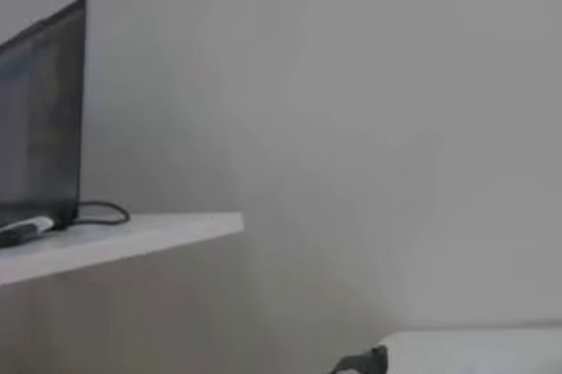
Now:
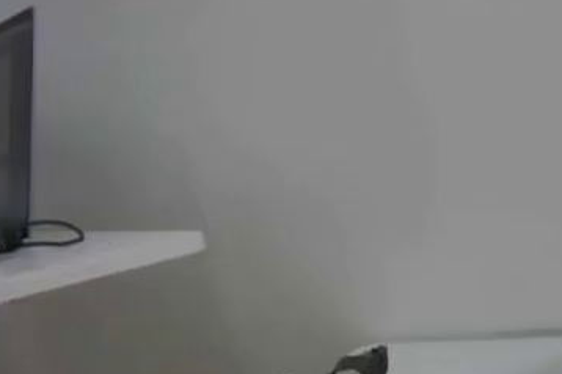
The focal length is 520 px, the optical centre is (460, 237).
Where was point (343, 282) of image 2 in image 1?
[374, 268]
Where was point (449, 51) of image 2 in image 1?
[484, 38]
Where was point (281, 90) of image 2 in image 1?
[317, 78]
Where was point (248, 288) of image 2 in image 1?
[282, 273]
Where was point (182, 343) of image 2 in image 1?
[218, 325]
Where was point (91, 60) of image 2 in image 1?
[136, 49]
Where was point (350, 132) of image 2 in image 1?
[384, 120]
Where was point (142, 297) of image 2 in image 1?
[180, 280]
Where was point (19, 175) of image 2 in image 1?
[70, 157]
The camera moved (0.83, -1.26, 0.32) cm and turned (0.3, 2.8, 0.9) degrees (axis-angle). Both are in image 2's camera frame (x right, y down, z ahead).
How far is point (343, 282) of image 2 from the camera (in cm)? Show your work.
Same point in image 1: (374, 268)
Lens distortion: small
Corrected for the turn = (374, 268) rotated by (-0.3, -2.8, -0.9) degrees = (348, 273)
Disparity in y = 273 − 282 = -9 px, too small to triangulate
Estimated depth ≈ 76.2 cm
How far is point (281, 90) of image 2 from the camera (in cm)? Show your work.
Same point in image 1: (317, 78)
Lens distortion: small
Corrected for the turn = (317, 78) rotated by (-0.3, -2.8, -0.9) degrees = (287, 81)
Disparity in y = 81 − 90 = -9 px, too small to triangulate
Estimated depth ≈ 72.3 cm
